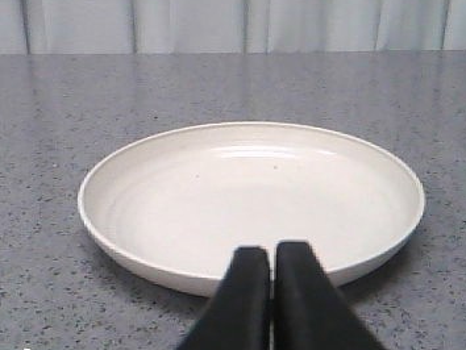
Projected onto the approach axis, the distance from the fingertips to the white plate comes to 258 millimetres.
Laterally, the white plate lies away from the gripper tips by 54 millimetres left.
